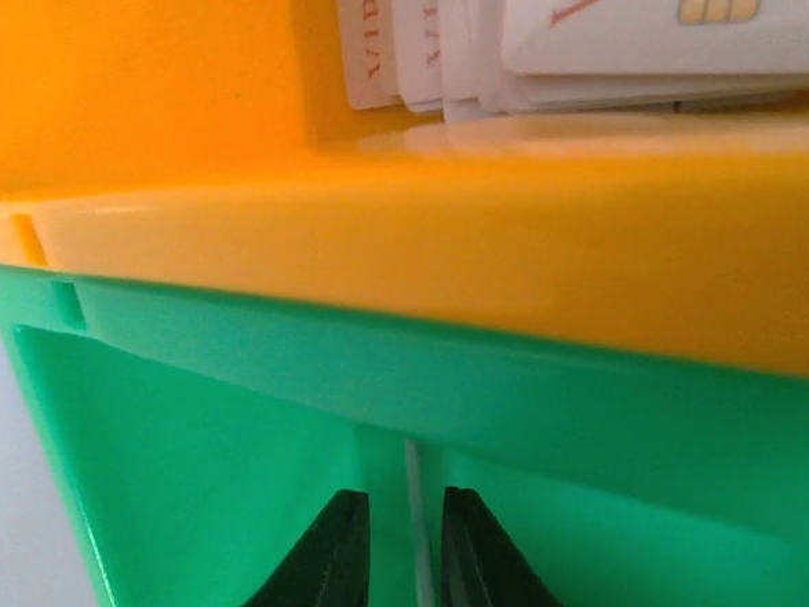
Operator: If the gripper were to line up with the card at 671,37, would it shift left or right?
Robot: I'm going with right.
Operator: how far is the card at 671,37 off the gripper line vertically in the hand cam
Report lengths in meters.
Robot: Should be 0.076 m up.
